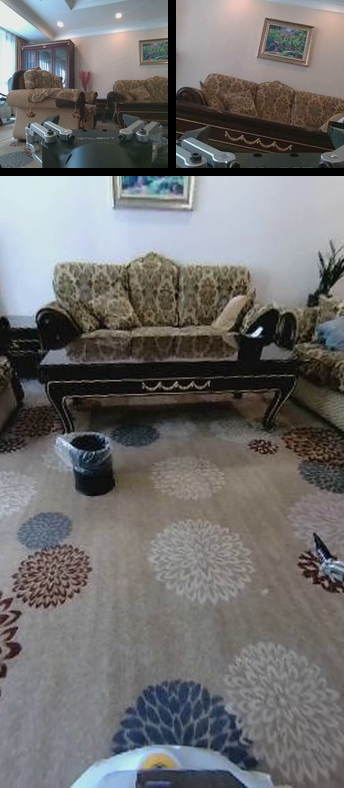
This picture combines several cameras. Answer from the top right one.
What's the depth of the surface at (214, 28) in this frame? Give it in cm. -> 382.2
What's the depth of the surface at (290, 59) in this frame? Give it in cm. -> 371.1
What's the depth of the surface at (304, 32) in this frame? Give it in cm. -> 373.6
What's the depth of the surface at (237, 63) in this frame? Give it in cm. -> 373.6
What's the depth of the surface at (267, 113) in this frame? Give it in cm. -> 327.8
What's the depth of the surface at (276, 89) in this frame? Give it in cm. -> 341.6
